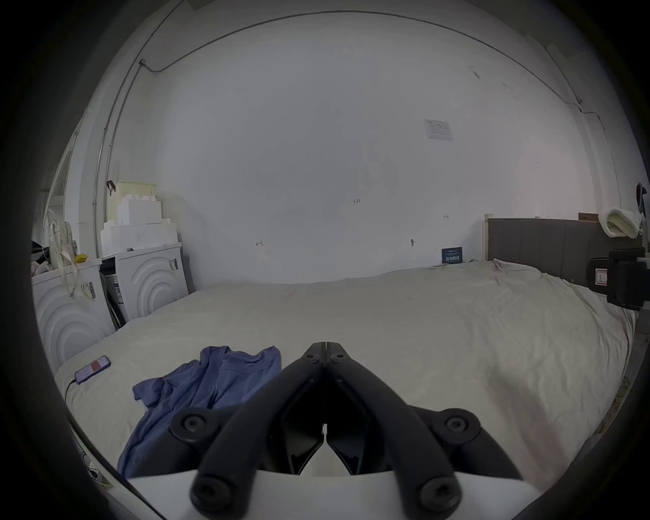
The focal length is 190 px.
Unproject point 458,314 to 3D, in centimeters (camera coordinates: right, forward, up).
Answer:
(42.7, 50.4, -17.2)

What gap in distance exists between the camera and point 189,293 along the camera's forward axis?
129.0 cm

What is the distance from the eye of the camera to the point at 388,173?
1.082m

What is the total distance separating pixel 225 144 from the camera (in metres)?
1.093

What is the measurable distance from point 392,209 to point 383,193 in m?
0.114

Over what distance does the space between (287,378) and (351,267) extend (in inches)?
44.40

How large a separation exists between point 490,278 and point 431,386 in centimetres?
74.6

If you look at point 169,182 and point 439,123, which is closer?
point 439,123

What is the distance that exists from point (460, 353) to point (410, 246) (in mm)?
893

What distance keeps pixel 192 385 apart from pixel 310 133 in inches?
53.03

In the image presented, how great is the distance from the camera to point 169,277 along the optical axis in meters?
0.973

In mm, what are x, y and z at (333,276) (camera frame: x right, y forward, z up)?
(52, 1198, -97)

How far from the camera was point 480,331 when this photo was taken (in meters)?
0.389

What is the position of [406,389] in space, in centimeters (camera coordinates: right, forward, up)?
(15.2, 28.9, -24.2)

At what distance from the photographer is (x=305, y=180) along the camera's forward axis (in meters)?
1.119

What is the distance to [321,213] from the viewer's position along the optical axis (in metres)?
1.146

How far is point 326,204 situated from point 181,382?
109.4cm

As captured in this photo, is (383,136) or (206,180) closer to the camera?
(383,136)

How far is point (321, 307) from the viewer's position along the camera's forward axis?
2.384 ft

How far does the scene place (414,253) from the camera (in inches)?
45.39
